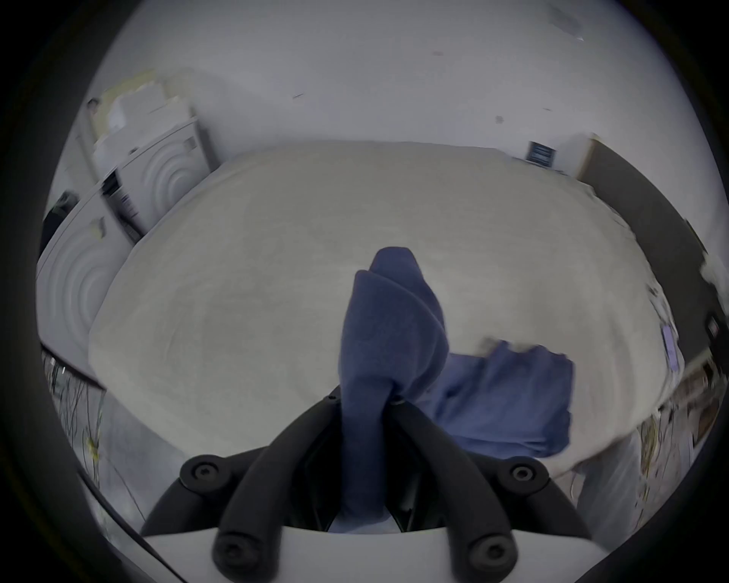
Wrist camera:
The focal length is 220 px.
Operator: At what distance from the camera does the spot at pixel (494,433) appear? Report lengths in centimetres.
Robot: 18.2 centimetres, roughly.
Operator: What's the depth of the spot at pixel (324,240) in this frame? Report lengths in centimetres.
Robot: Roughly 40.8 centimetres from the viewpoint.
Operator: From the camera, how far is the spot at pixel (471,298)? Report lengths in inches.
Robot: 12.8 inches.
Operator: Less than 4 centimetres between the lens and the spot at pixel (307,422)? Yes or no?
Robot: No
